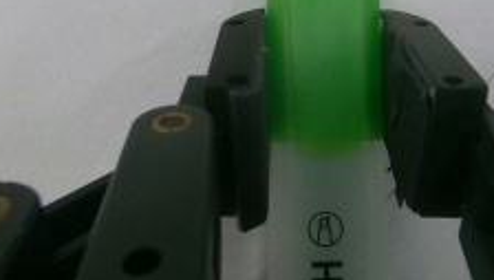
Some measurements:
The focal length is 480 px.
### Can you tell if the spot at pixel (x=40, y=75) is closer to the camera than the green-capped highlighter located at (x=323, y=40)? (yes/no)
No

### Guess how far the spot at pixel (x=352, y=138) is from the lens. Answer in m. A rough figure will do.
~0.09 m

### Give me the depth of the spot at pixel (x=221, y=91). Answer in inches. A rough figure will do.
~3 in

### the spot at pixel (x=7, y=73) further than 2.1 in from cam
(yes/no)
Yes

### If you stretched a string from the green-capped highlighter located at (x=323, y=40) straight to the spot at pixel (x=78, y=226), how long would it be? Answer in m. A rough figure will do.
~0.05 m

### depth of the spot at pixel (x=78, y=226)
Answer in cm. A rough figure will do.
~8 cm

